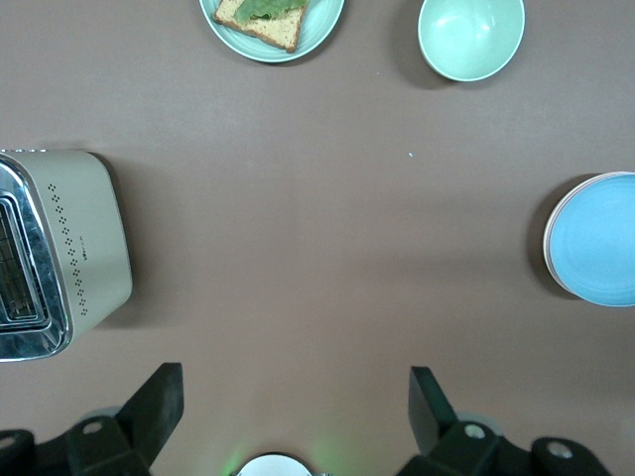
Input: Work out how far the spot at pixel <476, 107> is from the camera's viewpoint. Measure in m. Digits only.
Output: 0.561
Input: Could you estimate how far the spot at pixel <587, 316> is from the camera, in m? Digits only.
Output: 0.636
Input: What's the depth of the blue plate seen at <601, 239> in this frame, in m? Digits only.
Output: 0.587
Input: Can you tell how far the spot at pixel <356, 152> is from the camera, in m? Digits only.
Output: 0.577
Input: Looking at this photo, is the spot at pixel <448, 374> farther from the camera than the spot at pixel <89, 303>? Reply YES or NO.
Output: YES
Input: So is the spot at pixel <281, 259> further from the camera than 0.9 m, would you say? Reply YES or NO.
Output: NO
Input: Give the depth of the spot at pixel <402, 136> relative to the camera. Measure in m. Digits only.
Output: 0.571
